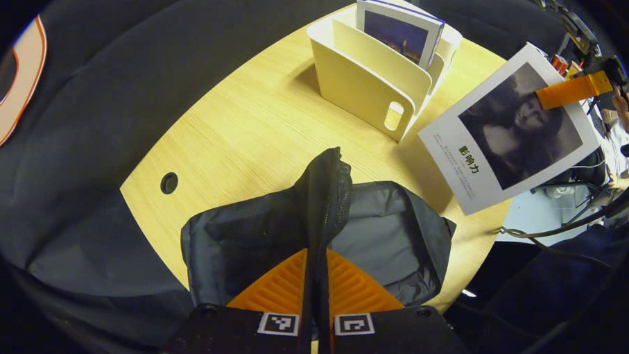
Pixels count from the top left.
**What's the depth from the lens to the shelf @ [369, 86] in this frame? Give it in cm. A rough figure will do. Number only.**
33

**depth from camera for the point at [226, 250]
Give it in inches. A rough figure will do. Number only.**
13

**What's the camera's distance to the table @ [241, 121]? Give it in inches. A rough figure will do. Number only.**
19

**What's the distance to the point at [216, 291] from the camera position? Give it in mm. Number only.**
292

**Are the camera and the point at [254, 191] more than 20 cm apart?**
yes

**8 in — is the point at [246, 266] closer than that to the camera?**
no

